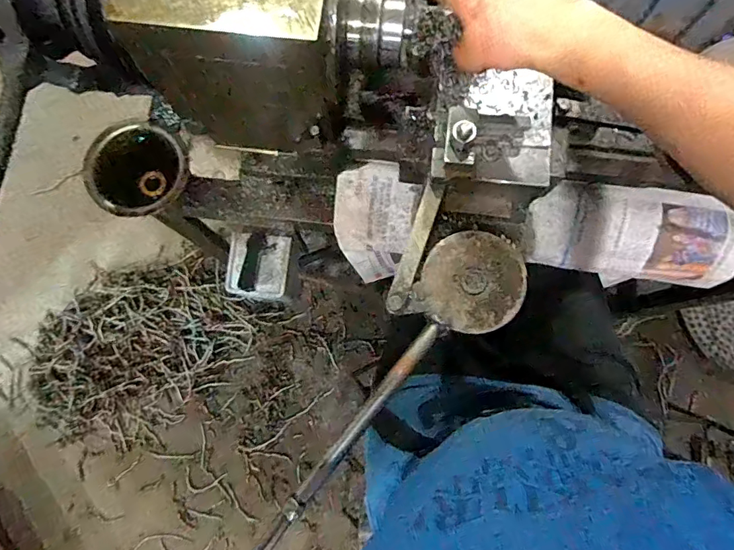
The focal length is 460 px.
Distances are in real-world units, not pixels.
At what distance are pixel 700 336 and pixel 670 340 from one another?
9.2 cm

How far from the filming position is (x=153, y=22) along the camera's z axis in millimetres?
361

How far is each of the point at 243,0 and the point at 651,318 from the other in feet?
4.437

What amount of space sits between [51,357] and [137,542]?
539 mm

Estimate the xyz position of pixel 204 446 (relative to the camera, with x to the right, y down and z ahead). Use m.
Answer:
(-0.450, 0.476, 1.274)

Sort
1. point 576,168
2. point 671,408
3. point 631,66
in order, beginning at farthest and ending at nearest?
point 671,408
point 576,168
point 631,66

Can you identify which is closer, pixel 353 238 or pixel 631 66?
pixel 631 66

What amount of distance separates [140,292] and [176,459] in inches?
18.50

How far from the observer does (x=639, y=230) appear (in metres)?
0.598

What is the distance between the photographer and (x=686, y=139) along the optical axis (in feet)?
0.967

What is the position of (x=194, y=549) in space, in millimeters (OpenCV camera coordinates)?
(-465, 737, 1236)

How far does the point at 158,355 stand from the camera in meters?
1.245

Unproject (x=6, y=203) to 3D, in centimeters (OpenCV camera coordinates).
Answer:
(-104.4, -20.8, 133.2)

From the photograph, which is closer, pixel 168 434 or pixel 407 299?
pixel 407 299

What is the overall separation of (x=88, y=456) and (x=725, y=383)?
1.773 m

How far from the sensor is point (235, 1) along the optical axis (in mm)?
367

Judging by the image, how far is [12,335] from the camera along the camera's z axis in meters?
1.337

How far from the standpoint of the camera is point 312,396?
1303 mm

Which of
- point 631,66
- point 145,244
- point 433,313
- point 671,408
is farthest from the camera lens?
point 145,244

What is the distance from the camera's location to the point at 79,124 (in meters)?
1.422

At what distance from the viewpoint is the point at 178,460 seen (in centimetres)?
126.4

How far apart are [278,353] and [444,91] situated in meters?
1.000

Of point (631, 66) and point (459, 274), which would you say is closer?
point (631, 66)
